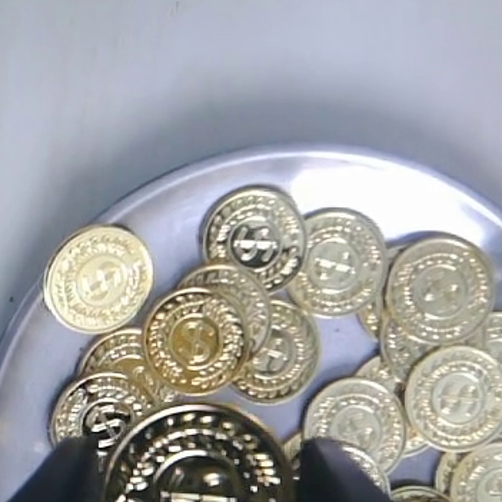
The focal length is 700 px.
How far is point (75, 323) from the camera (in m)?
0.22
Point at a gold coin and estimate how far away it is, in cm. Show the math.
Pixel: (193, 336)
Edge pixels: (143, 341), (245, 341)
Size in pixels = 245 - 143 = 102 px
Real size ≈ 3.2 cm
Depth = focal length × real size / size in pixels = 700 × 3.2 / 102 = 22.0 cm
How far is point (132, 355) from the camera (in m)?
0.23
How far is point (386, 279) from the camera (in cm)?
23.0
